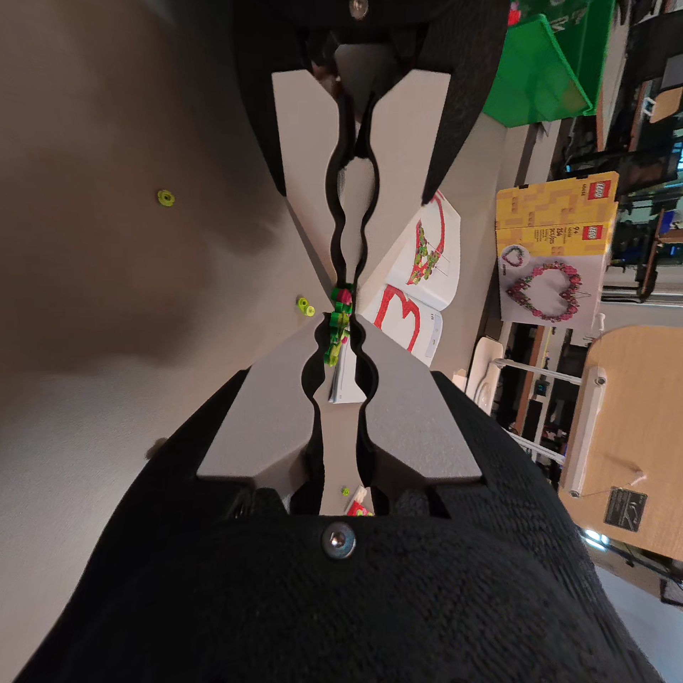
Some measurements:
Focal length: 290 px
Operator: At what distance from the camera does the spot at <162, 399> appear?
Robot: Approx. 16 centimetres.
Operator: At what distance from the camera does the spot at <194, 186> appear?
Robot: Approx. 16 centimetres.
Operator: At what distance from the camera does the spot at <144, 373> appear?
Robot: Approx. 16 centimetres.
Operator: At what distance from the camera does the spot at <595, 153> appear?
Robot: Approx. 339 centimetres.
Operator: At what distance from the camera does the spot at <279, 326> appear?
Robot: Approx. 21 centimetres.
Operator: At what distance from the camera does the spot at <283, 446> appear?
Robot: Approx. 7 centimetres.
